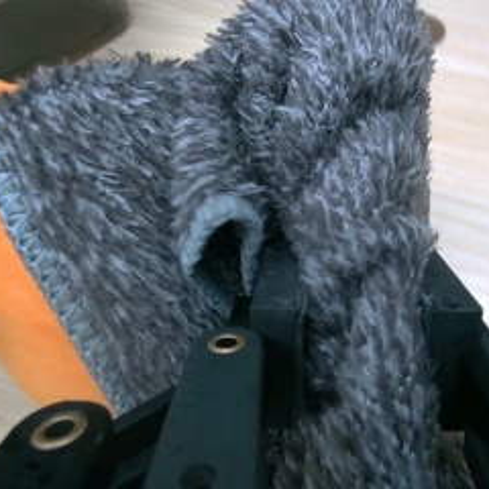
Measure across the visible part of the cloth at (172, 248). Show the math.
Actual size ≈ 8.3 cm
Edge pixels: (20, 253), (434, 241)
Size in pixels = √((434 - 20)² + (253 - 241)²) = 414 px
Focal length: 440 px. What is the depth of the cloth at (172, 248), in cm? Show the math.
Depth = focal length × actual size / size in pixels = 440 × 8.3 / 414 = 8.8 cm
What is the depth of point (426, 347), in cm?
7.6
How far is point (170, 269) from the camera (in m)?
0.09
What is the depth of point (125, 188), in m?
0.09
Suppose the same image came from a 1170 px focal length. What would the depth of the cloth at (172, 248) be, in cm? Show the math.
Depth = focal length × actual size / size in pixels = 1170 × 8.3 / 414 = 23.5 cm
